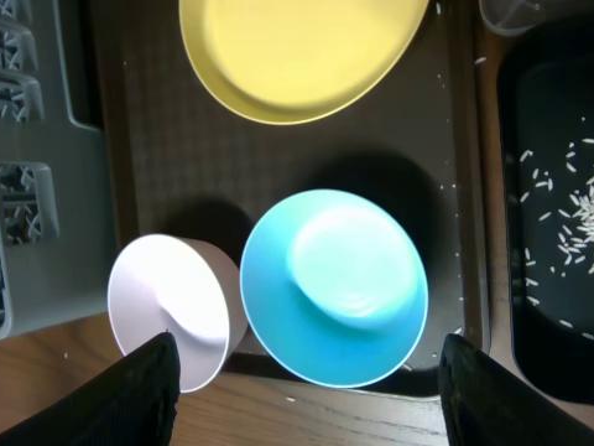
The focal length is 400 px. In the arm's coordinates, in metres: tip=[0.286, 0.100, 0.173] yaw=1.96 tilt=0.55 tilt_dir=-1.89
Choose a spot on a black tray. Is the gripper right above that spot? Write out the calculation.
Black tray: at (559, 87)
Spot straight below the gripper: (416, 263)
Offset right in the image ~ 0.071 m
Offset up in the image ~ 0.100 m
Image right, in the arm's axes = (cos(yaw), sin(yaw)) = (cos(1.96), sin(1.96)) = (-0.379, 0.925)
Image up, in the arm's axes = (-sin(yaw), cos(yaw)) = (-0.925, -0.379)
Move = offset right * image right + offset up * image up = 0.071 * (-0.379, 0.925) + 0.100 * (-0.925, -0.379) = (-0.119, 0.028) m
New position = tip + move = (0.286, 0.100) + (-0.119, 0.028) = (0.167, 0.128) m
Distance to move = sqrt((-0.119)**2 + 0.028**2) = 0.122 m
Lined up (within 0.02 m)? 0.122 >= 0.02, so no
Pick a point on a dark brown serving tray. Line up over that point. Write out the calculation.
Dark brown serving tray: at (207, 166)
Spot straight below the gripper: (416, 263)
Offset right in the image ~ -0.171 m
Offset up in the image ~ 0.060 m
Image right, in the arm's axes = (cos(yaw), sin(yaw)) = (cos(1.96), sin(1.96)) = (-0.379, 0.925)
Image up, in the arm's axes = (-sin(yaw), cos(yaw)) = (-0.925, -0.379)
Move = offset right * image right + offset up * image up = -0.171 * (-0.379, 0.925) + 0.060 * (-0.925, -0.379) = (0.009, -0.181) m
New position = tip + move = (0.286, 0.100) + (0.009, -0.181) = (0.295, -0.081) m
Distance to move = sqrt(0.009**2 + (-0.181)**2) = 0.181 m
Already lined up (within 0.02 m)? 0.181 >= 0.02, so no
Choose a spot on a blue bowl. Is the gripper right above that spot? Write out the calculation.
Blue bowl: at (331, 270)
Spot straight below the gripper: (416, 263)
Offset right in the image ~ -0.060 m
Offset up in the image ~ -0.013 m
Image right, in the arm's axes = (cos(yaw), sin(yaw)) = (cos(1.96), sin(1.96)) = (-0.379, 0.925)
Image up, in the arm's axes = (-sin(yaw), cos(yaw)) = (-0.925, -0.379)
Move = offset right * image right + offset up * image up = -0.060 * (-0.379, 0.925) + (-0.013) * (-0.925, -0.379) = (0.035, -0.051) m
New position = tip + move = (0.286, 0.100) + (0.035, -0.051) = (0.321, 0.049) m
Distance to move = sqrt(0.035**2 + (-0.051)**2) = 0.062 m
Lined up (within 0.02 m)? 0.062 >= 0.02, so no
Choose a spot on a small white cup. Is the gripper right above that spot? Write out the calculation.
Small white cup: at (175, 276)
Spot straight below the gripper: (416, 263)
Offset right in the image ~ -0.201 m
Offset up in the image ~ -0.032 m
Image right, in the arm's axes = (cos(yaw), sin(yaw)) = (cos(1.96), sin(1.96)) = (-0.379, 0.925)
Image up, in the arm's axes = (-sin(yaw), cos(yaw)) = (-0.925, -0.379)
Move = offset right * image right + offset up * image up = -0.201 * (-0.379, 0.925) + (-0.032) * (-0.925, -0.379) = (0.106, -0.174) m
New position = tip + move = (0.286, 0.100) + (0.106, -0.174) = (0.392, -0.074) m
Distance to move = sqrt(0.106**2 + (-0.174)**2) = 0.204 m
Lined up (within 0.02 m)? 0.204 >= 0.02, so no
